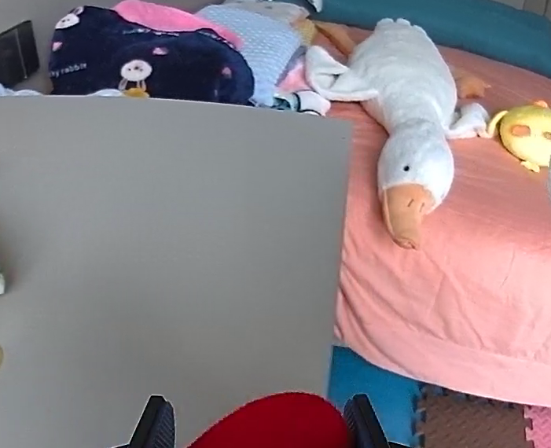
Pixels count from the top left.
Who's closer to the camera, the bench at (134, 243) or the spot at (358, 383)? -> the bench at (134, 243)
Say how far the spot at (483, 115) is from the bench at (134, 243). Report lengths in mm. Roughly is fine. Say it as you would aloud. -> one thousand seventy-eight millimetres
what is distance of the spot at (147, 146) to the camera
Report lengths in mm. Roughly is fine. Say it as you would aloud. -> three hundred seventy-seven millimetres
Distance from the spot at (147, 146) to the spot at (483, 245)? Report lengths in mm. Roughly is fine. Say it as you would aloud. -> six hundred fifty-one millimetres
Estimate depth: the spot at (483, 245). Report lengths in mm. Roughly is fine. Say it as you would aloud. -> eight hundred fourteen millimetres
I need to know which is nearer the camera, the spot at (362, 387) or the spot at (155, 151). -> the spot at (155, 151)
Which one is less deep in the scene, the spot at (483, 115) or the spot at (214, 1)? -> the spot at (483, 115)
